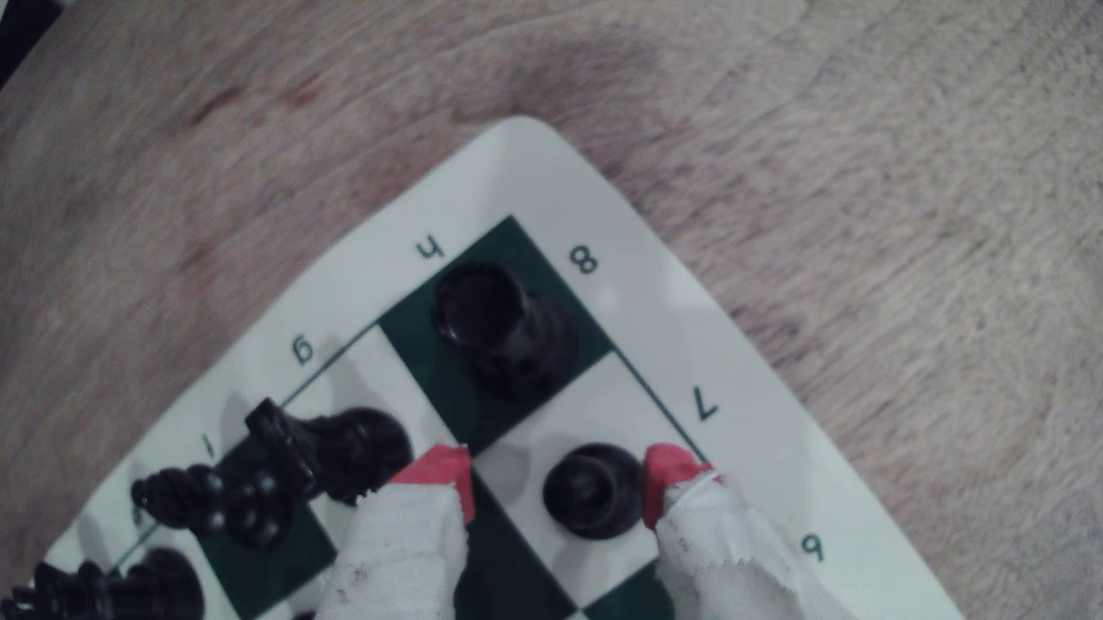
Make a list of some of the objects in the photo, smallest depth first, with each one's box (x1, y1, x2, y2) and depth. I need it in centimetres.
black chess pawn: [432, 262, 579, 400]; 11.6 cm
black chess pawn: [543, 443, 642, 540]; 11.9 cm
black chess pawn: [245, 399, 412, 505]; 12.4 cm
black chess pawn: [131, 463, 294, 548]; 13.5 cm
green white chess board: [47, 119, 961, 620]; 14.0 cm

